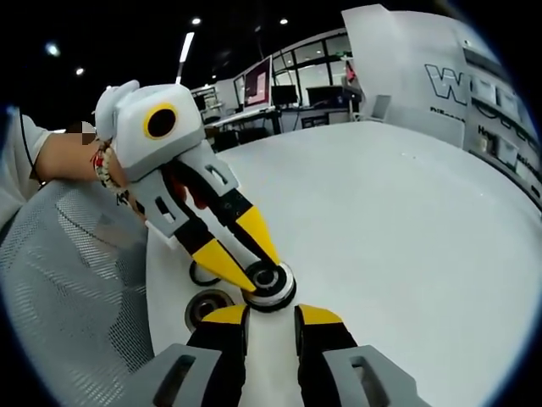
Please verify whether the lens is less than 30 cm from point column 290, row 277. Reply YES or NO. YES
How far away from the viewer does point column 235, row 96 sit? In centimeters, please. Close to 434.1 cm.
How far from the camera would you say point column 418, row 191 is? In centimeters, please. Approximately 21.9 cm.
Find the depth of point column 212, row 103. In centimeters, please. I'd say 417.3 cm.
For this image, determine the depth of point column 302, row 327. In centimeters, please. 7.8 cm.
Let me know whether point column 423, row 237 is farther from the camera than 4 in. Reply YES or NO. YES
